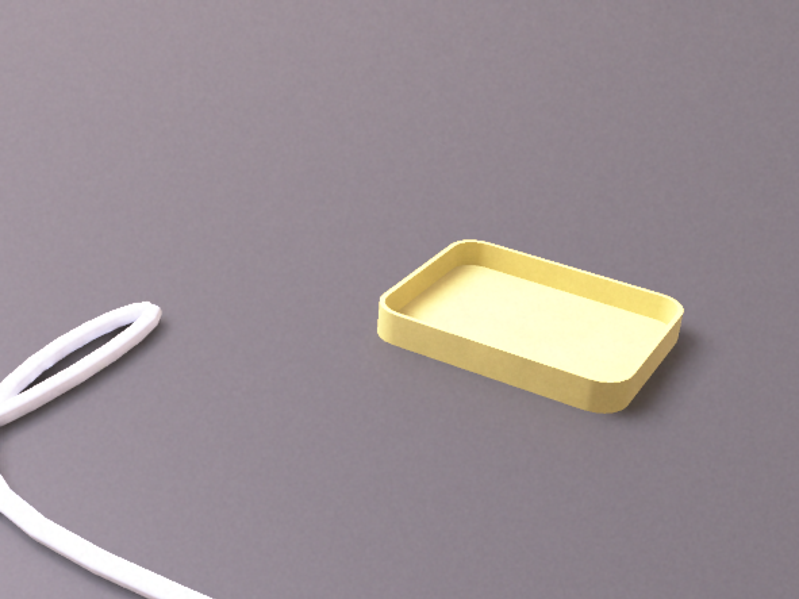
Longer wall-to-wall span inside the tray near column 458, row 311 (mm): 95mm
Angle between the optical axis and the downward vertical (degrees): 63°
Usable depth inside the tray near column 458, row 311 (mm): 11mm
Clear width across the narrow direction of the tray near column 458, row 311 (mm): 75mm
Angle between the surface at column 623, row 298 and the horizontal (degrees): 90°
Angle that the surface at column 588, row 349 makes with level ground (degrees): 0°
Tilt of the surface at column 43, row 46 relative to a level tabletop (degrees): 0°
